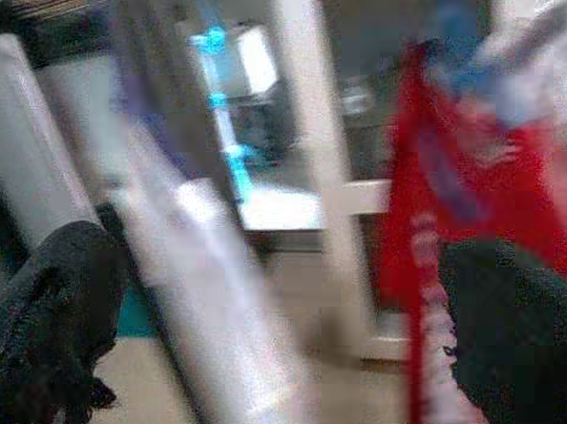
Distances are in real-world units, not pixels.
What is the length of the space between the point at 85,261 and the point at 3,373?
2.2cm

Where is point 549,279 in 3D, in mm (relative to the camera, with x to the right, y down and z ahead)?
(41, 10, 78)

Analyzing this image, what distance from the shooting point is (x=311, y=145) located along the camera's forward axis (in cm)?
84.5

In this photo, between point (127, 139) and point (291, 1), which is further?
point (291, 1)

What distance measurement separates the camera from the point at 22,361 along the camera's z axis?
6.3 cm

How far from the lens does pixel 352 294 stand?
3.170 ft

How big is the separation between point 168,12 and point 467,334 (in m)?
1.101

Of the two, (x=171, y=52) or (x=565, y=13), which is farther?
(x=171, y=52)

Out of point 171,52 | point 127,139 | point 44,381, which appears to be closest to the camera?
point 44,381

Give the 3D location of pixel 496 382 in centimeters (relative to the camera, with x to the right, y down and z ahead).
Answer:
(3.7, 2.9, 8.7)

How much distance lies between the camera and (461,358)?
100mm

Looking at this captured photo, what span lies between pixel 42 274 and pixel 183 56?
3.629 ft

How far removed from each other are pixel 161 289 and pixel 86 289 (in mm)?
352

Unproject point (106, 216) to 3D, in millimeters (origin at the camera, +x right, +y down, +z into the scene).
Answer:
(-141, 4, 376)

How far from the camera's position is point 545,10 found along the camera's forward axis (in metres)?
0.283

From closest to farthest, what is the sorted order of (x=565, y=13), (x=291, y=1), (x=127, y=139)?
(x=565, y=13) < (x=127, y=139) < (x=291, y=1)

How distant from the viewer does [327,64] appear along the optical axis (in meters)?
0.773

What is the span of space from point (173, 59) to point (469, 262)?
1.095m

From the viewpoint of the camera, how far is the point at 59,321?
0.070 m

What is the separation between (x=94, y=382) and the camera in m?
0.080

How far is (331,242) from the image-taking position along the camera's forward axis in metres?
0.922

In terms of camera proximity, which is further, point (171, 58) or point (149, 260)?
point (171, 58)

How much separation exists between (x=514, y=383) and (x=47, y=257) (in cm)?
7.9
